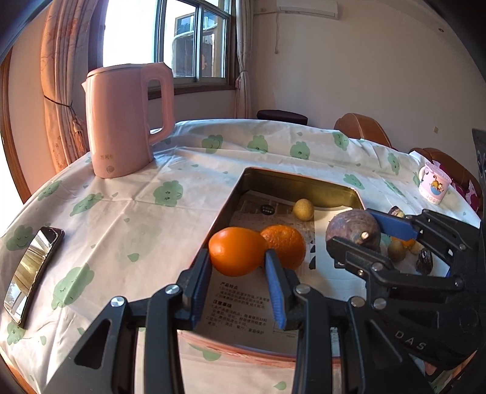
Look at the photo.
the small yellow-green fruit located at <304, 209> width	2.6cm
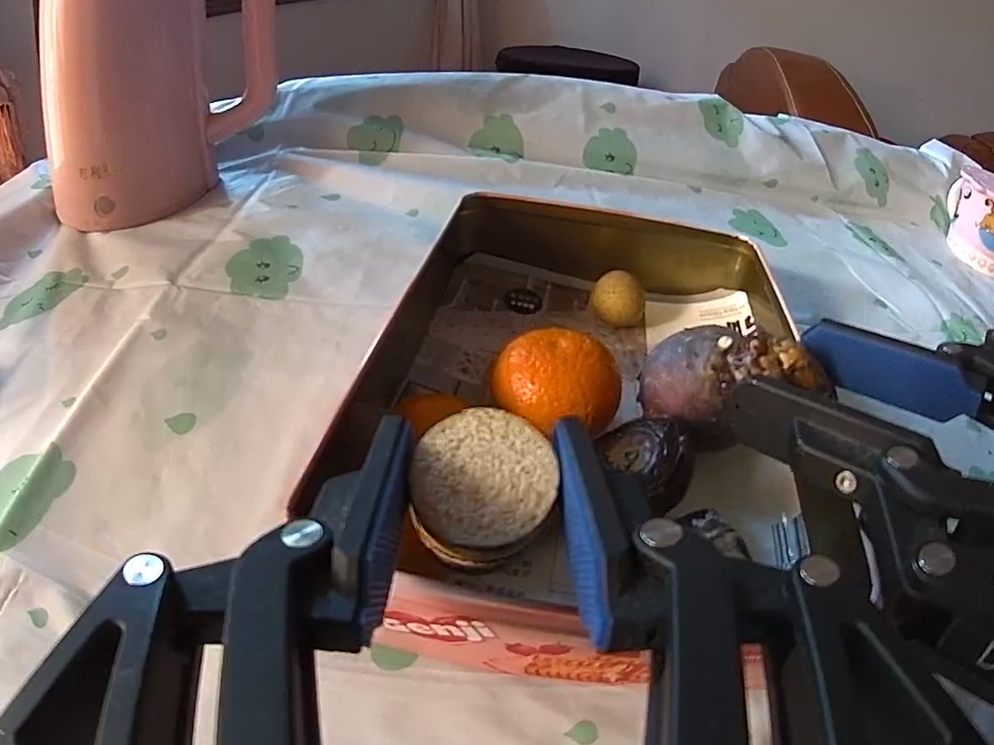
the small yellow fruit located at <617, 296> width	2.6cm
